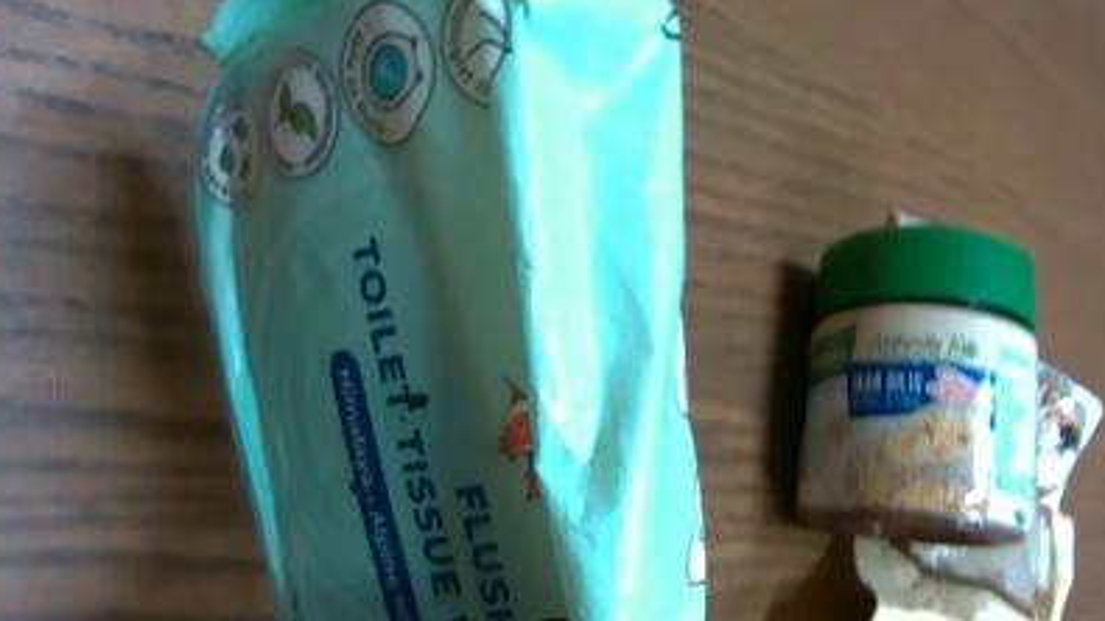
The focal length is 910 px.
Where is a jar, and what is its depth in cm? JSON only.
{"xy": [921, 367], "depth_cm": 25.4}
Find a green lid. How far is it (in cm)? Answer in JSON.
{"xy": [921, 261], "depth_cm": 26.3}
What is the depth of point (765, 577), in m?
0.28
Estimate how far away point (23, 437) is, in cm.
13.5
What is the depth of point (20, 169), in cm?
13.8
